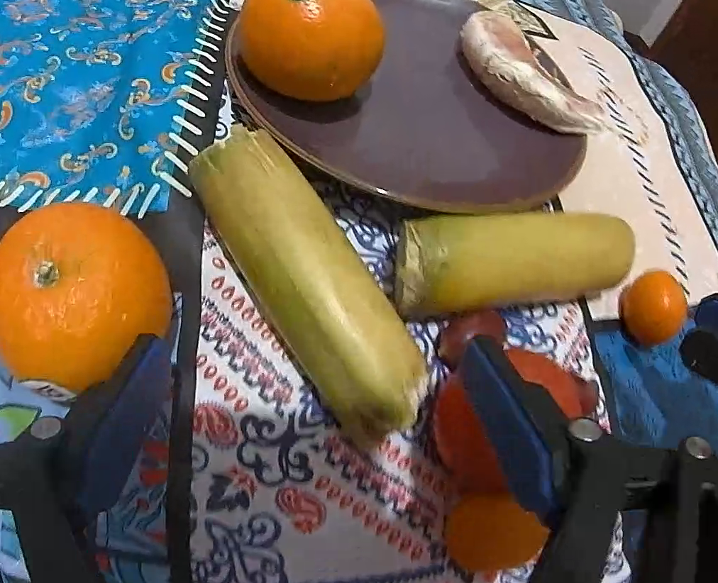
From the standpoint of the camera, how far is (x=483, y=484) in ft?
0.391

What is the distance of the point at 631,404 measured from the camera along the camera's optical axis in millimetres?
168

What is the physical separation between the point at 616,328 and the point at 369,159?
141 mm

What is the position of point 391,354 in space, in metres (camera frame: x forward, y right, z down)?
(0.126, 0.009, 0.019)

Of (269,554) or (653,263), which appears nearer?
(269,554)

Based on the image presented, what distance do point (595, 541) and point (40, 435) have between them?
98 millimetres

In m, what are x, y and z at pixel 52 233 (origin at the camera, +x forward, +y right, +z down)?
(0.099, -0.085, -0.013)

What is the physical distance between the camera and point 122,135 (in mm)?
152

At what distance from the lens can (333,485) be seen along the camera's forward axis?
13.1 centimetres

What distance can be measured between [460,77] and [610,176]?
0.362ft

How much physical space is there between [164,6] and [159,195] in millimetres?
131

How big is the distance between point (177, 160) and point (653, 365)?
24.0 centimetres

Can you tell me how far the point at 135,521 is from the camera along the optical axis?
0.355 feet

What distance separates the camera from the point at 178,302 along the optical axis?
0.140 meters

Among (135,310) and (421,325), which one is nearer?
(135,310)

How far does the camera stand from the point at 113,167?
0.491ft

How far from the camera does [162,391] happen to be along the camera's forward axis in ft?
0.337

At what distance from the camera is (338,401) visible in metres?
0.128

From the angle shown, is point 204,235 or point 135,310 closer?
point 135,310

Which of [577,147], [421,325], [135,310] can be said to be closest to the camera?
[135,310]

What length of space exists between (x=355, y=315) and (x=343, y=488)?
0.057 meters

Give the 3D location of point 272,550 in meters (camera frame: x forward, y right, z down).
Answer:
(0.115, -0.024, 0.081)

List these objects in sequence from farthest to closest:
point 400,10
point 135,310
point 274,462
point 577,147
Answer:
point 400,10 → point 577,147 → point 274,462 → point 135,310
